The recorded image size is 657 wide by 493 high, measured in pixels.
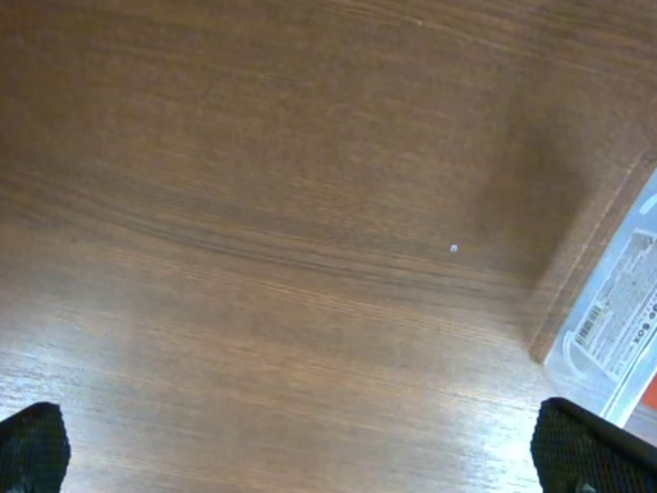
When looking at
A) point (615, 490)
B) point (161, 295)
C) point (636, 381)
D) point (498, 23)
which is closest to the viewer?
point (615, 490)

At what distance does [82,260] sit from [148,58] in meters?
0.142

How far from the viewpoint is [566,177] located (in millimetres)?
325

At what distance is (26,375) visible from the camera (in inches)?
13.77

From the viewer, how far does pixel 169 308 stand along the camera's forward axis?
34.0cm

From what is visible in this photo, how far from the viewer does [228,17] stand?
29.9cm

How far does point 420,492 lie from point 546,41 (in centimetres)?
32.6

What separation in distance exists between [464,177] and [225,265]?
168 millimetres

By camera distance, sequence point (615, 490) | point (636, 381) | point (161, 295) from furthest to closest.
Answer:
1. point (161, 295)
2. point (636, 381)
3. point (615, 490)

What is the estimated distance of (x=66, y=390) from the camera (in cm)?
35.3

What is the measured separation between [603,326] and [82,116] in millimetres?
347

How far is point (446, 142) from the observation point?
0.318m

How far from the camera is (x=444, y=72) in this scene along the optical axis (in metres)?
0.309

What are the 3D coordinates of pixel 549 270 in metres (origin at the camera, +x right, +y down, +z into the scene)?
(0.148, 0.016, 0.339)

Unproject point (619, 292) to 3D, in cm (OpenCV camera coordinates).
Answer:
(17.3, 2.8, 30.0)

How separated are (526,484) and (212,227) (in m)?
0.303

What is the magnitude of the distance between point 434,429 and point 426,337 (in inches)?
2.92

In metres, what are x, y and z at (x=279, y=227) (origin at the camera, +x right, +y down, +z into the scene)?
(-0.033, -0.013, 0.328)

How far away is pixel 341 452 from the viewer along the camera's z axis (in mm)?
368

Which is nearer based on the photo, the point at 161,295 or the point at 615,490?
the point at 615,490

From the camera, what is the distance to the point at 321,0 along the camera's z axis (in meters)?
0.298

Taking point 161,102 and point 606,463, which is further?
point 161,102
